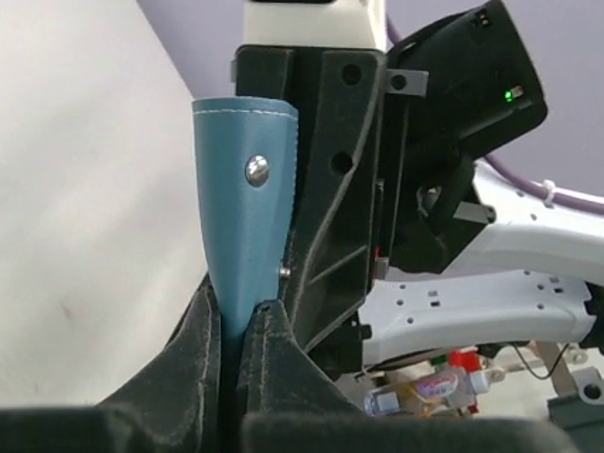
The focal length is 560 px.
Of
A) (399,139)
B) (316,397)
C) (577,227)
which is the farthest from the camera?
(577,227)

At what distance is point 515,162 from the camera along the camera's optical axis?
70.9 centimetres

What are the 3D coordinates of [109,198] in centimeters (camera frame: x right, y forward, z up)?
(-16.8, 47.6, 2.4)

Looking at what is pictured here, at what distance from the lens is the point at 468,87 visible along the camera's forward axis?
0.275 meters

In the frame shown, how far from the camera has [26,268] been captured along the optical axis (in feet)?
1.198

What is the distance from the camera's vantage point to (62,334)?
37.4 centimetres

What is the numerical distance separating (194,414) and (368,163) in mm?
154

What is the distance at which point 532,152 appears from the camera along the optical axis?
705mm

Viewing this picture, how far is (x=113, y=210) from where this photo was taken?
1.558 feet

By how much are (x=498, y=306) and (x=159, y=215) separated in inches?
12.64

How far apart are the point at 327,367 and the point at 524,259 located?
18.1cm

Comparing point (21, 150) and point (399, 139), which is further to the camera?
point (21, 150)

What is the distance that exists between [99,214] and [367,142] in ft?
1.025

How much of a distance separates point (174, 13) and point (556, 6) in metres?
0.443

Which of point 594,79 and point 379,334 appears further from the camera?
point 594,79

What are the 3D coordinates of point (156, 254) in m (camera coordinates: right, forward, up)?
(-0.136, 0.509, -0.026)

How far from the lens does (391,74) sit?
8.63 inches

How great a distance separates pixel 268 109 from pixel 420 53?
186 mm

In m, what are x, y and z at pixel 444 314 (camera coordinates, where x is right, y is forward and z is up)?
(0.120, 0.471, -0.075)

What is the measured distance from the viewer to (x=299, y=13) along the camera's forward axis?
0.737 ft

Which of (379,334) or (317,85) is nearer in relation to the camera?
(317,85)

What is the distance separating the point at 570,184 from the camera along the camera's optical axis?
71.7cm

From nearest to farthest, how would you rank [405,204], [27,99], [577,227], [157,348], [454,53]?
1. [454,53]
2. [405,204]
3. [577,227]
4. [27,99]
5. [157,348]
